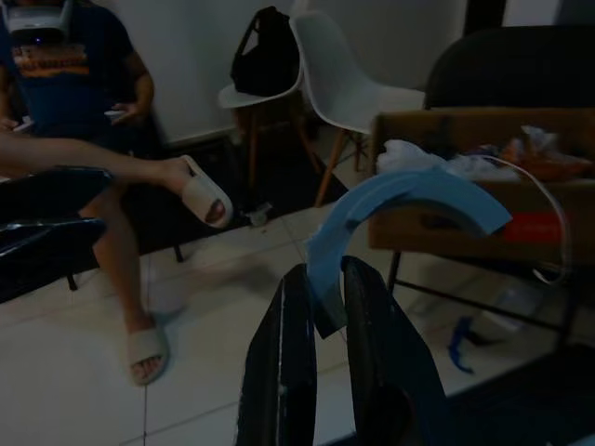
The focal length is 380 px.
depth of the spot at column 558, row 163
Use cm.
Answer: 67.9 cm
depth of the spot at column 548, row 211
Use cm.
Answer: 62.6 cm
depth of the spot at column 551, row 138
Use cm.
Answer: 75.9 cm
